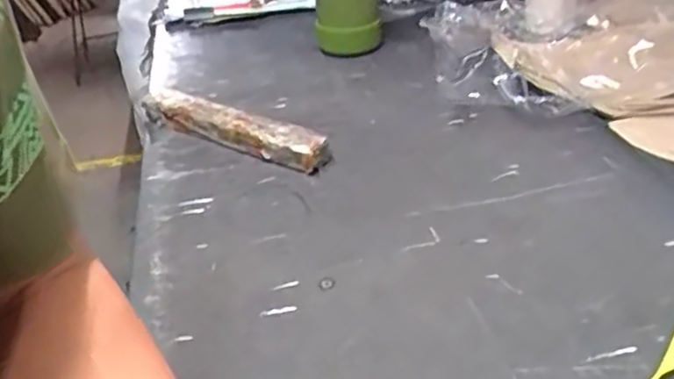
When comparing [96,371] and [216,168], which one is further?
[216,168]

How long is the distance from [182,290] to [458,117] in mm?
396

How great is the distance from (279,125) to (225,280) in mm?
233

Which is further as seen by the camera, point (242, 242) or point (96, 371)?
point (242, 242)

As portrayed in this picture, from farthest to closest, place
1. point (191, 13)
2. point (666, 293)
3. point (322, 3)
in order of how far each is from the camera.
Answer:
point (191, 13), point (322, 3), point (666, 293)

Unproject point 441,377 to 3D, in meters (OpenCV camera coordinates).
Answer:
(0.072, 0.129, 0.478)

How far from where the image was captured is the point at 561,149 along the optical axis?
0.732 metres

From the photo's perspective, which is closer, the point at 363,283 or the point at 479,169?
the point at 363,283

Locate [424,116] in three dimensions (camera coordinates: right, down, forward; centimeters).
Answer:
(10.4, -8.8, 83.4)

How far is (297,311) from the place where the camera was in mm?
548

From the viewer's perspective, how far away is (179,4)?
176.1 cm

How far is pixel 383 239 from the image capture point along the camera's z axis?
0.631 m

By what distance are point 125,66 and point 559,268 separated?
3.946 ft

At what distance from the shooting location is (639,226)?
1.994ft

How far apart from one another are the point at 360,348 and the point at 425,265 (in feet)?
0.370

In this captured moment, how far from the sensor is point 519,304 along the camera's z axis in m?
0.540

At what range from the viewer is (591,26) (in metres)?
1.090

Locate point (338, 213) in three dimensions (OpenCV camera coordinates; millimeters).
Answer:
(1, 23, 678)

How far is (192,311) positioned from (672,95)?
0.581 metres

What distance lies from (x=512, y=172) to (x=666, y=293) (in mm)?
240

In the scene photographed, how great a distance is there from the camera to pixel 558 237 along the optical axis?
0.597m

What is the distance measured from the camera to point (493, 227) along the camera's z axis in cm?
61.6

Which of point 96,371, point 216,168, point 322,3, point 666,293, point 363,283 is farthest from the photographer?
point 322,3
